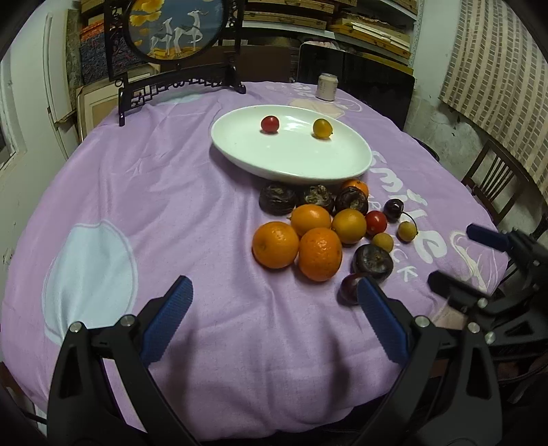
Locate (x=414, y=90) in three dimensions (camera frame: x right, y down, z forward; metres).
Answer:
(1.177, -1.062, 1.229)

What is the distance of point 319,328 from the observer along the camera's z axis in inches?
5.83

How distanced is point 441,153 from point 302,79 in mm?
1174

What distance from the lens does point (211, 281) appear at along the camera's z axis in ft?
0.555

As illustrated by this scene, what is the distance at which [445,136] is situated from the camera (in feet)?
3.619

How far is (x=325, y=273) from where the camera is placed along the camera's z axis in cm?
16.4

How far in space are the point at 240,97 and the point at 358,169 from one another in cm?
44.3

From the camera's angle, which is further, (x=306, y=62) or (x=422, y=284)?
(x=306, y=62)

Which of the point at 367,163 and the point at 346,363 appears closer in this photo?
the point at 346,363

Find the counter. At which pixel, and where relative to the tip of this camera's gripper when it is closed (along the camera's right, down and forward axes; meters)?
(171, 206), offset (-0.116, -0.048, 0.089)

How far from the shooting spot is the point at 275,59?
3.415 feet

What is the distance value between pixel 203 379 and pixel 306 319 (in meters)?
0.093

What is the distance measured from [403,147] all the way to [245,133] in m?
0.367

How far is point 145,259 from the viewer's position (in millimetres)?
171

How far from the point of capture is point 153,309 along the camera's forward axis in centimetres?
7.4

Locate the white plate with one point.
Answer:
(240, 151)

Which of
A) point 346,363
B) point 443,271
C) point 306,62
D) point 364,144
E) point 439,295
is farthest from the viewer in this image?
point 306,62

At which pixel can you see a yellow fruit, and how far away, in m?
(322, 128), 0.349 m

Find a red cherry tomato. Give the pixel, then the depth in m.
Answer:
(270, 124), 0.338 m

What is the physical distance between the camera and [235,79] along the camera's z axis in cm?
55.8

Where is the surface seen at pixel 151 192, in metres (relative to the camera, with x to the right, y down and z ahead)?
(-0.154, -0.032, 0.232)
